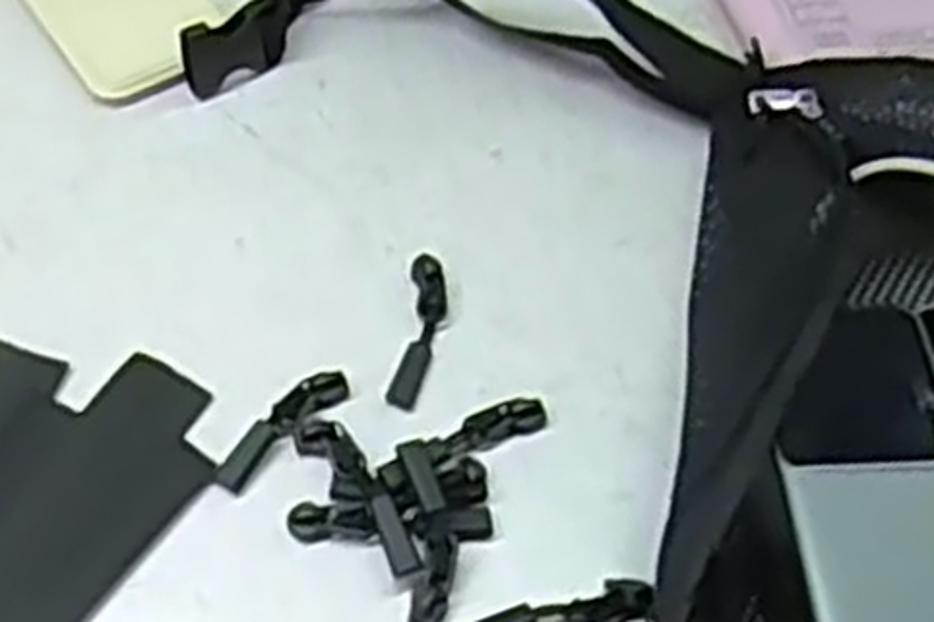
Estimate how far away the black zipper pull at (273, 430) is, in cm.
43.8
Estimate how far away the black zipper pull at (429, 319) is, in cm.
46.7
